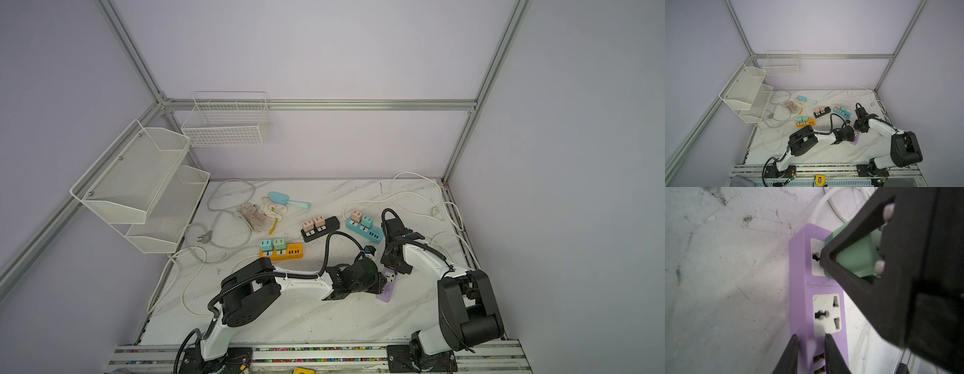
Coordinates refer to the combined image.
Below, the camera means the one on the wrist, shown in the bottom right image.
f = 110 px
The camera's distance to the green plug at (855, 255) comes out to eight centimetres.
Of the empty socket at (826, 316) and the spot at pixel (794, 362), the one in front from the camera's view is the spot at pixel (794, 362).
From the camera's viewpoint, the farther of the spot at pixel (866, 238) and the spot at pixel (750, 331) is the spot at pixel (750, 331).
In camera coordinates, the spot at pixel (867, 339) has a depth of nineteen centimetres.
The distance from the camera to the spot at pixel (834, 322) is eleven centimetres.
The depth of the spot at pixel (857, 246) is eight centimetres.
Measured in 3D, the distance from the empty socket at (826, 316) to the green plug at (855, 255) is six centimetres.
The spot at pixel (812, 361) has a depth from the camera of nine centimetres.
